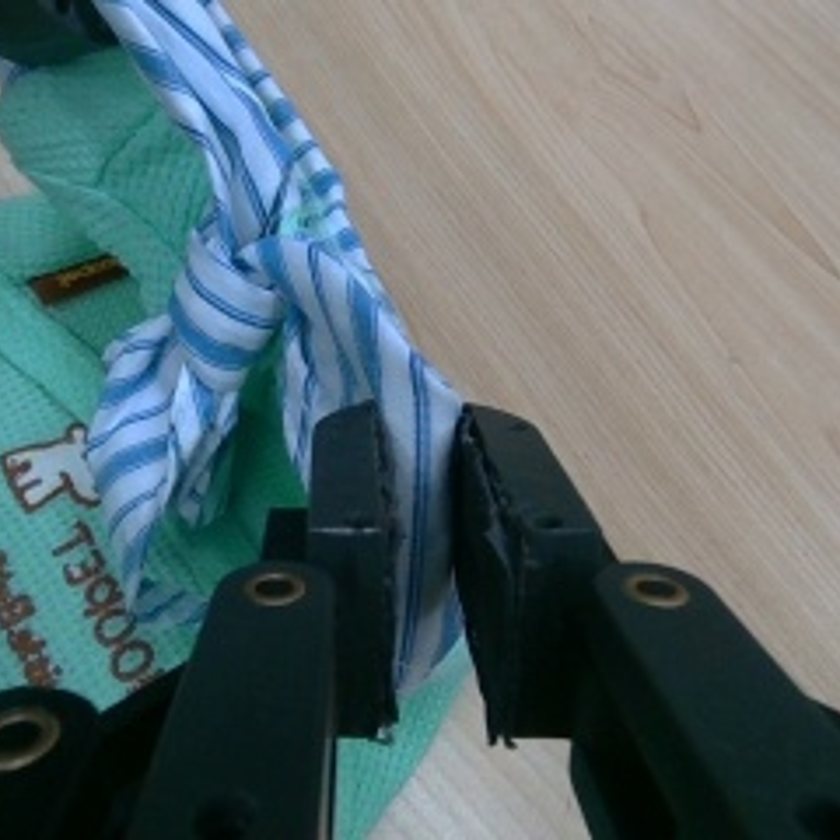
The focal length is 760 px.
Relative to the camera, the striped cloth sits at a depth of 10 centimetres.
